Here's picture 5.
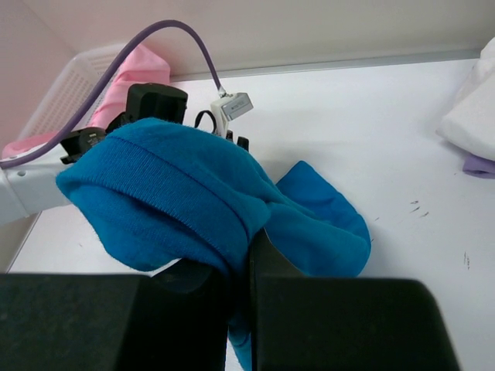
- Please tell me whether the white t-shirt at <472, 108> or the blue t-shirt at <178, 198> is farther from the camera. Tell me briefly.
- The white t-shirt, by depth.
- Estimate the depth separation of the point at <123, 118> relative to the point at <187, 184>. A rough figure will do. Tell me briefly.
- Around 299 millimeters, I think.
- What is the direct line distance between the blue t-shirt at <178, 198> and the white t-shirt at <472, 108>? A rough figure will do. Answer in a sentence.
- The distance is about 470 millimeters.
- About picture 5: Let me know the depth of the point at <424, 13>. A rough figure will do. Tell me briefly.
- About 523 millimeters.
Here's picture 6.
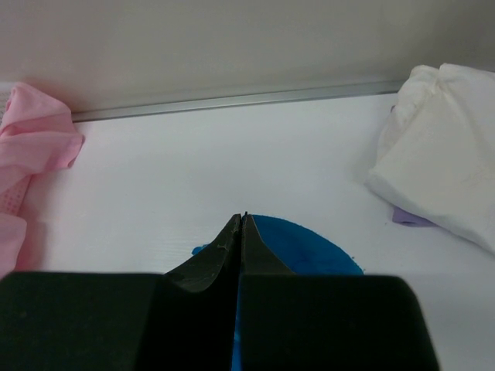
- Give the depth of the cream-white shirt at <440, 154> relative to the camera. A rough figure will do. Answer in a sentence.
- I'd say 393 millimeters.
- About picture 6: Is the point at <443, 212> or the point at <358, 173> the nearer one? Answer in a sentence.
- That's the point at <443, 212>.
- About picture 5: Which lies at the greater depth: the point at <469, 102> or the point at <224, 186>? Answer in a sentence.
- The point at <469, 102> is the more distant one.
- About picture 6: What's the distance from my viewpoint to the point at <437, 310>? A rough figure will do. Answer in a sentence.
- Its depth is about 390 millimeters.
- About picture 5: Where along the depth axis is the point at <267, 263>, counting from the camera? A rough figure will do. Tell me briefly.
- 88 millimeters, roughly.
